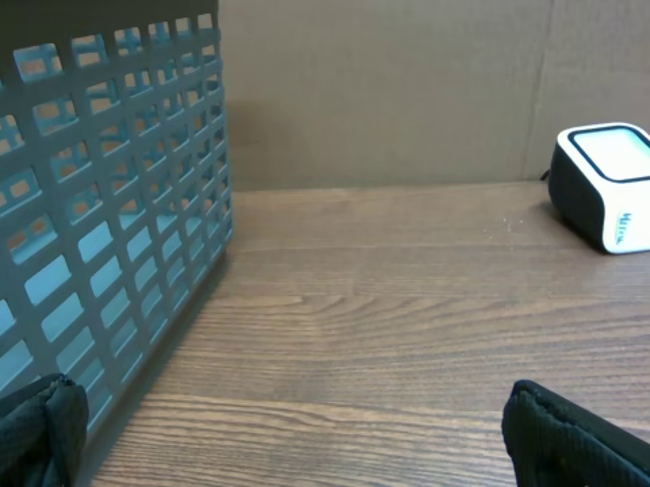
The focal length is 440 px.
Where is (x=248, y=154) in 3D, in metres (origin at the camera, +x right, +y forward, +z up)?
(-0.111, 0.628, 0.128)

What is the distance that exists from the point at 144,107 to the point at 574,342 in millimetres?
341

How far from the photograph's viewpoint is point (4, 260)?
173 mm

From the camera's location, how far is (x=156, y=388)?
0.319 meters

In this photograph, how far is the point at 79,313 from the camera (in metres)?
0.217

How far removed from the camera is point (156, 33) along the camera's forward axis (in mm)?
263

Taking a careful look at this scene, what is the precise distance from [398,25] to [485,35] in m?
0.100

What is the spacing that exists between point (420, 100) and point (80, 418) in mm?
547

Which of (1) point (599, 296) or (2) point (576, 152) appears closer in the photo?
(1) point (599, 296)

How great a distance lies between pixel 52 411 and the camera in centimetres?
8.2

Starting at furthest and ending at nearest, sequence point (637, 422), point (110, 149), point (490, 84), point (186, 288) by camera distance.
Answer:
point (490, 84) → point (186, 288) → point (637, 422) → point (110, 149)

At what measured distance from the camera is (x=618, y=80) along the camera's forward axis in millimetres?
530

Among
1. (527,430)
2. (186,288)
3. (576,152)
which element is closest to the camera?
(527,430)

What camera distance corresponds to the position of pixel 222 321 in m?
0.384

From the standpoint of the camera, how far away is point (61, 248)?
0.201 m

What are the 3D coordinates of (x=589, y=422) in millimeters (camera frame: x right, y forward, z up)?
(44, 76, -30)

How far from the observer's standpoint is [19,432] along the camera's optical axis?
72 mm

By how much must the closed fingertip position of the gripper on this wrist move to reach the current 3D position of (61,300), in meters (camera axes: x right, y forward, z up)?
(-0.119, 0.108, 0.006)

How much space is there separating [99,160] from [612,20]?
21.65 inches

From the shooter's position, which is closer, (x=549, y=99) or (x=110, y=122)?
(x=110, y=122)

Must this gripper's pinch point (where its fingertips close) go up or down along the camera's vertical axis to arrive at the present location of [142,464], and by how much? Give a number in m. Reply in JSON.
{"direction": "down", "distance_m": 0.105}

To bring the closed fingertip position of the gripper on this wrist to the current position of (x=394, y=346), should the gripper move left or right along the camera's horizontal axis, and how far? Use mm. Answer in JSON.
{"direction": "right", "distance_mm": 62}

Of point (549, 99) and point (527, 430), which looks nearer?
point (527, 430)

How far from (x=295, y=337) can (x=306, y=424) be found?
86mm

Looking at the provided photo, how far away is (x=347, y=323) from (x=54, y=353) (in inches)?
8.89

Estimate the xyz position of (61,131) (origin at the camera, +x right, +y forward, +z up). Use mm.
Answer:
(-122, 194, 52)

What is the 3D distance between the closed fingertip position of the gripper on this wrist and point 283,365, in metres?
0.246
